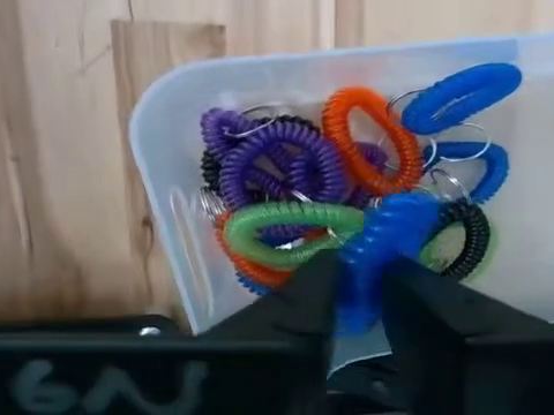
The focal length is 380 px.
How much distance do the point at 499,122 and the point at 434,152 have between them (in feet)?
0.148

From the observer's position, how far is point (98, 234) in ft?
0.662

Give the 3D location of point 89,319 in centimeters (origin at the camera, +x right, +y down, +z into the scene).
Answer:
(-9.5, 5.8, 19.9)

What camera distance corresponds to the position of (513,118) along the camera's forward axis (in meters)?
0.178

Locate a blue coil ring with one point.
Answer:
[387, 236]

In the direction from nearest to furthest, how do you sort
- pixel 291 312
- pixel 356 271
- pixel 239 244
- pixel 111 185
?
pixel 291 312 → pixel 356 271 → pixel 239 244 → pixel 111 185

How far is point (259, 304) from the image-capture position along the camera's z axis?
7.0 cm

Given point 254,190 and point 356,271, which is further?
point 254,190

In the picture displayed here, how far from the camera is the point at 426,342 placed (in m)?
0.060

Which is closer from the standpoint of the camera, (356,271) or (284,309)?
(284,309)

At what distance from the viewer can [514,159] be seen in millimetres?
182

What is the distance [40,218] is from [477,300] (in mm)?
203

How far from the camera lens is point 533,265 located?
194mm

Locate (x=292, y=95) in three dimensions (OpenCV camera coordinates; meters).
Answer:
(0.008, -0.053, 0.178)

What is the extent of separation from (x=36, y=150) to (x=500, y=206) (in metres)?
0.236

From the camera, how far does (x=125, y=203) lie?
202mm

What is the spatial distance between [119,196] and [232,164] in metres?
0.083

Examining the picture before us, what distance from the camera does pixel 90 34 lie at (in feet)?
0.627
